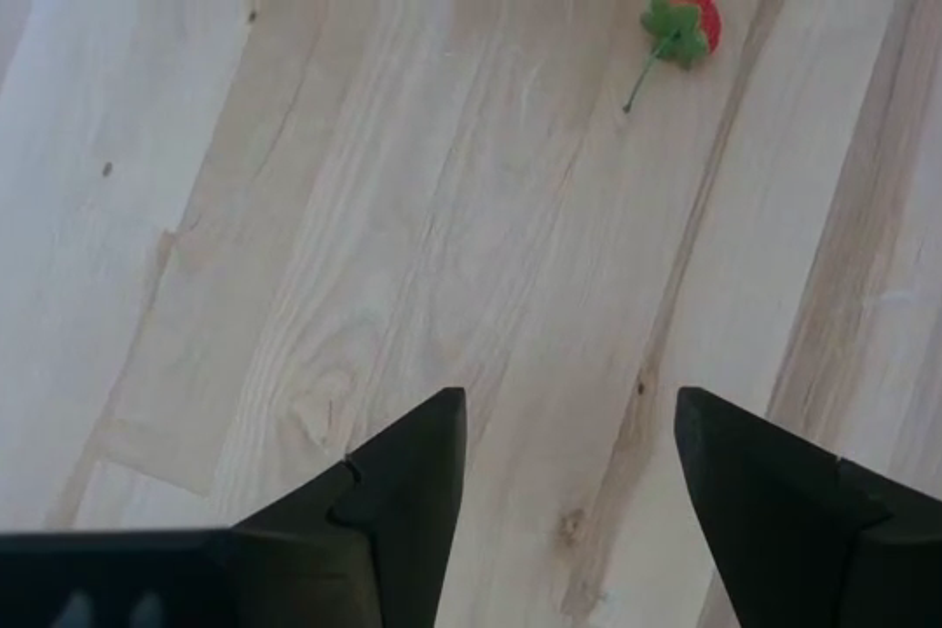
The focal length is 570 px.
[INFO] the small red fruit near [681, 27] distance from fingertips: 6.1in
